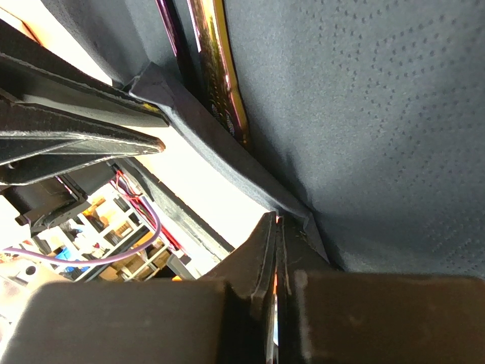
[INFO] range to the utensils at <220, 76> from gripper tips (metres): 0.07
